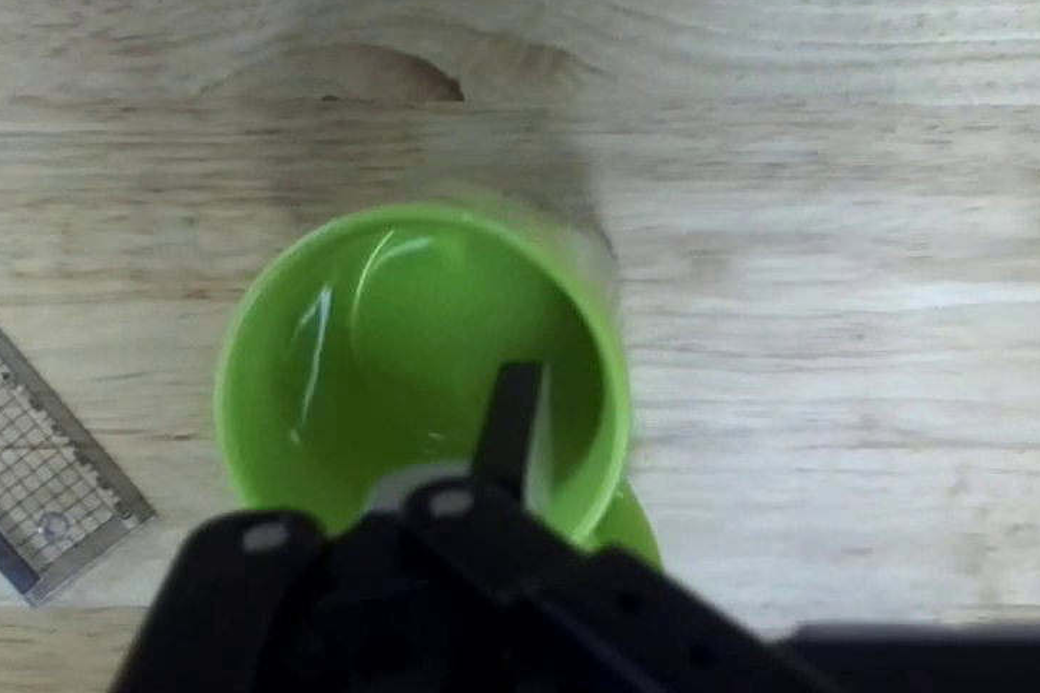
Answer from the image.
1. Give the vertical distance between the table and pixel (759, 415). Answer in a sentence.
Its height is 0.0 cm.
